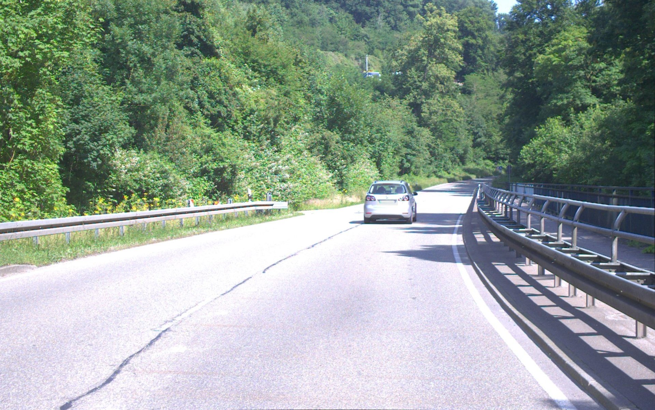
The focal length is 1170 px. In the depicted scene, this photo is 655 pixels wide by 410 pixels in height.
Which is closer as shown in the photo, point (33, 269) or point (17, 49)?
point (33, 269)

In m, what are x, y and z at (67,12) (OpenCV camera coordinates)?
(-6.00, -4.36, 27.20)

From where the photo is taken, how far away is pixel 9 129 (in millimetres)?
26590

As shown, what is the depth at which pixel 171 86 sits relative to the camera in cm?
5302

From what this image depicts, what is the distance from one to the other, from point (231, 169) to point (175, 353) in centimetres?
4557

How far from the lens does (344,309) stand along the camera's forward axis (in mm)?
13941

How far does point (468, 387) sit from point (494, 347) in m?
2.08

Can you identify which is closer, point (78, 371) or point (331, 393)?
point (331, 393)

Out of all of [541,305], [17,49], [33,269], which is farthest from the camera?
[17,49]

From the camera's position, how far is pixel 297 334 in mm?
11547

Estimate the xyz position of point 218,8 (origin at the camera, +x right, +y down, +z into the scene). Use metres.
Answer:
(-6.34, -11.30, 69.25)

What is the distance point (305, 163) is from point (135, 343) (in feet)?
179

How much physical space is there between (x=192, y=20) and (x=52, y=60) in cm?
3254

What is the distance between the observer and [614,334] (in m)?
11.0

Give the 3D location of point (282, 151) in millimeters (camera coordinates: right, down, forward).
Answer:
(-2407, -2734, 65878)

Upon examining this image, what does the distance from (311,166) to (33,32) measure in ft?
132

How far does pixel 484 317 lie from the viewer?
43.7ft

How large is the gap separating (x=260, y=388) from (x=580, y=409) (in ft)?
7.62

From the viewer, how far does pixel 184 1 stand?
59.4 m

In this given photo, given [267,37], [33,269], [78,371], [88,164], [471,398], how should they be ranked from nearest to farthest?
[471,398], [78,371], [33,269], [88,164], [267,37]

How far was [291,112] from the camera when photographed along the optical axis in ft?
219

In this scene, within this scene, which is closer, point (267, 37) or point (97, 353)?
point (97, 353)

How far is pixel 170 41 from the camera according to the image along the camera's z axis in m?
53.9
